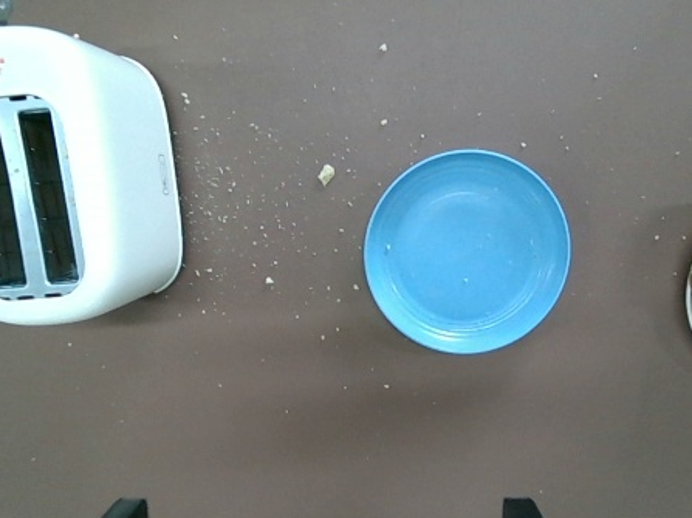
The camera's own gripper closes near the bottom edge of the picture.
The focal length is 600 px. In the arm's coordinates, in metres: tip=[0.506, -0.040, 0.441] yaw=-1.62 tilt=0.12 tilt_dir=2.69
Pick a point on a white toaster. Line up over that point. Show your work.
White toaster: pixel (50, 175)
Going straight down, the gripper lands at: (376, 259)
Error right in the picture: about -0.245 m
Error up in the picture: about 0.088 m
Picture right, in the arm's axes = (cos(yaw), sin(yaw)) = (cos(-1.62), sin(-1.62)) = (-0.049, -0.999)
Picture up, in the arm's axes = (-sin(yaw), cos(yaw)) = (0.999, -0.049)
Move = error right * picture right + error up * picture up = -0.245 * (-0.049, -0.999) + 0.088 * (0.999, -0.049) = (0.100, 0.240) m
Target = tip + move = (0.506, -0.040) + (0.100, 0.240) = (0.606, 0.200) m
Distance to move = sqrt(0.100^2 + 0.240^2) = 0.260 m
Lined up already (within 0.02 m)? 0.260 >= 0.02, so no
